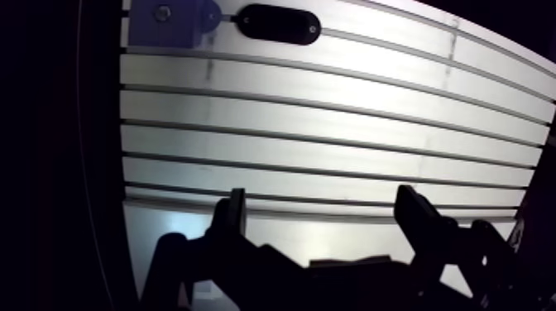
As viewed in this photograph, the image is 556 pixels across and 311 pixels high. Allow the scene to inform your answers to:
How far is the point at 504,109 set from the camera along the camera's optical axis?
44.8 cm

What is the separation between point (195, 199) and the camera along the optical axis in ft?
1.554

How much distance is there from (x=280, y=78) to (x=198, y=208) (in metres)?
0.230

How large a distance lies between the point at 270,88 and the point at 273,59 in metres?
0.039

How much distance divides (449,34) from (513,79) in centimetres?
17.0

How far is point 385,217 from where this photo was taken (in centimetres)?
51.3

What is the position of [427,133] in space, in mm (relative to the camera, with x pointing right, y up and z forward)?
(253, 40, 452)

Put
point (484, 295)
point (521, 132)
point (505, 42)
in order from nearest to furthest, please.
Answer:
1. point (484, 295)
2. point (505, 42)
3. point (521, 132)

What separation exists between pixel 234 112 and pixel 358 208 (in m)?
0.254

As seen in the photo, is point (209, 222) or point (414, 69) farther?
point (209, 222)

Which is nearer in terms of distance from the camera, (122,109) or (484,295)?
(484,295)

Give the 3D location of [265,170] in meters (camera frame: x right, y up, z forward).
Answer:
(-0.001, -0.017, 0.461)

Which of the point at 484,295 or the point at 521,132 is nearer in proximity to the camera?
the point at 484,295

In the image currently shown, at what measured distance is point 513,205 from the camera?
21.15 inches

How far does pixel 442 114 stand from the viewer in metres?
0.439

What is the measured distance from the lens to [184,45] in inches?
12.38

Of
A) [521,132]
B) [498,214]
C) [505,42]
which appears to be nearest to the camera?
[505,42]

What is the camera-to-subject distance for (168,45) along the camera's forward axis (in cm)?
31.3

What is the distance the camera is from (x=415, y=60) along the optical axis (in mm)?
402

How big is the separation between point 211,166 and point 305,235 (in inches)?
7.48

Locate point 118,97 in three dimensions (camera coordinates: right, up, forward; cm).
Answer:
(-20.3, 8.5, 40.0)

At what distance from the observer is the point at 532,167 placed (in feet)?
1.659

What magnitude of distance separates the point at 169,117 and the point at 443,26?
0.418 m
